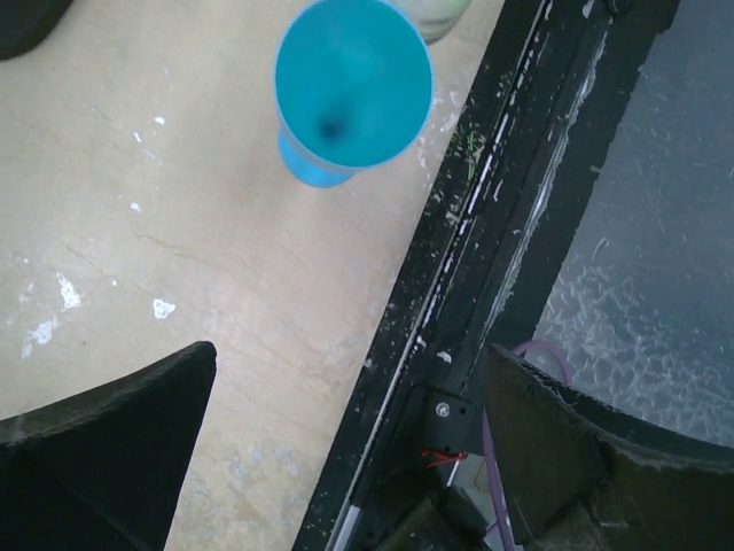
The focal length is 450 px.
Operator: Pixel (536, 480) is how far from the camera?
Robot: That's 100 millimetres.
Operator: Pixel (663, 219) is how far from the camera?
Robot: That's 455 millimetres.
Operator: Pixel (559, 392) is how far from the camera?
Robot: That's 102 millimetres.
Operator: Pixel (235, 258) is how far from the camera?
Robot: That's 378 millimetres.
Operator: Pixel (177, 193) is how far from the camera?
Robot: That's 362 millimetres.
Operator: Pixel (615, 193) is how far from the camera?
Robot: That's 440 millimetres.
